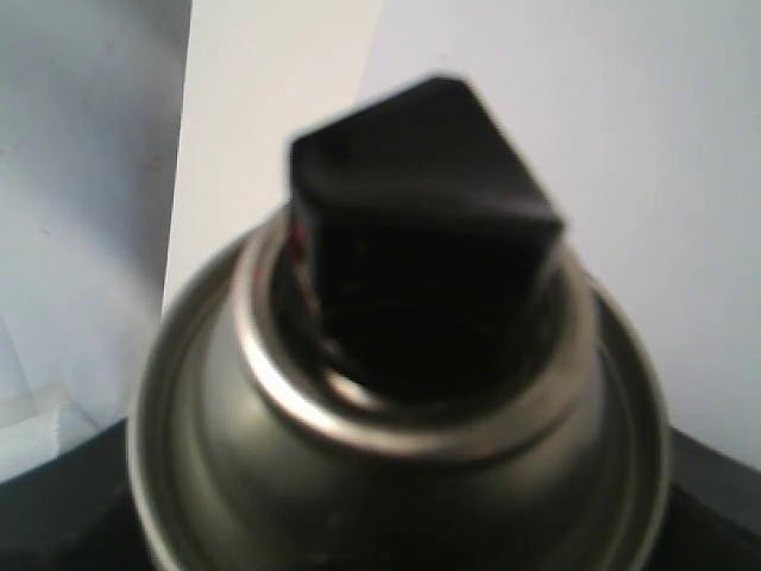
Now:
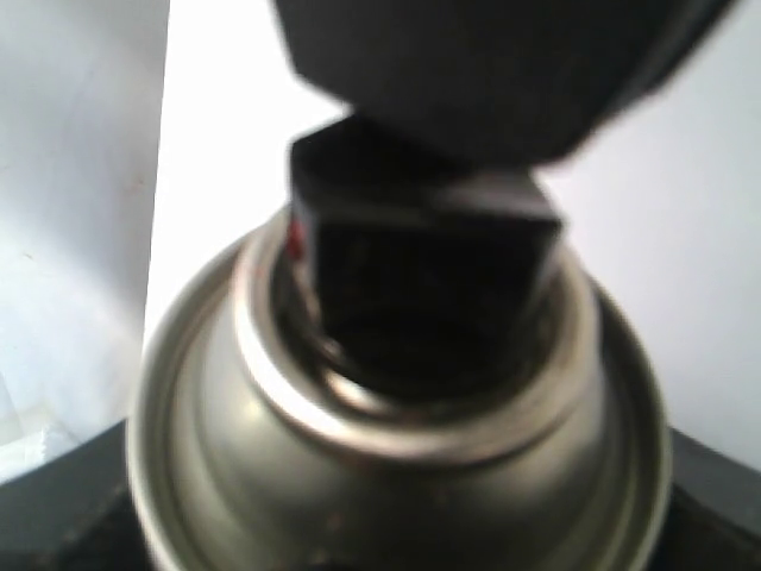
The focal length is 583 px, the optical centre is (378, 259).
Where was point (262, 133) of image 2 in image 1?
[289, 107]
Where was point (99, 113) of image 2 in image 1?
[119, 89]
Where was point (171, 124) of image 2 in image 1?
[194, 98]
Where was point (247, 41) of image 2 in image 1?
[277, 9]
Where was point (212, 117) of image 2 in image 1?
[237, 90]
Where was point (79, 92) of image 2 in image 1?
[99, 67]
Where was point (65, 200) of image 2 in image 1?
[84, 177]
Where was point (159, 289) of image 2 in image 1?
[178, 269]
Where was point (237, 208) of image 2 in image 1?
[261, 186]
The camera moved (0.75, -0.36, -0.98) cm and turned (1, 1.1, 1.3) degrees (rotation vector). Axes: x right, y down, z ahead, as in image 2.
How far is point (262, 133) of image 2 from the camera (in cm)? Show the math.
In image 1: (289, 107)
Lens distortion: small
With the camera's turn undone = (289, 107) rotated by (-1, -1.1, -1.3) degrees = (275, 120)
Shift in x = 275 − 262 = 13 px
Pixels from centre = 275 − 378 = -103 px
Depth = (focal length × move right − pixels from centre × move ahead) ÷ shift = (583 × 0.75 − (-103) × (-0.98)) ÷ 13 = (437.25 − 100.94) ÷ 13 = 336.31 ÷ 13 = 25.9 cm
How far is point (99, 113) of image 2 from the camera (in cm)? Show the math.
In image 1: (119, 89)
Lens distortion: small
With the camera's turn undone = (119, 89) rotated by (-1, -1.1, -1.3) degrees = (103, 105)
Shift in y = 105 − 113 = -8 px, too small to triangulate
Estimated depth ≈ 45.2 cm
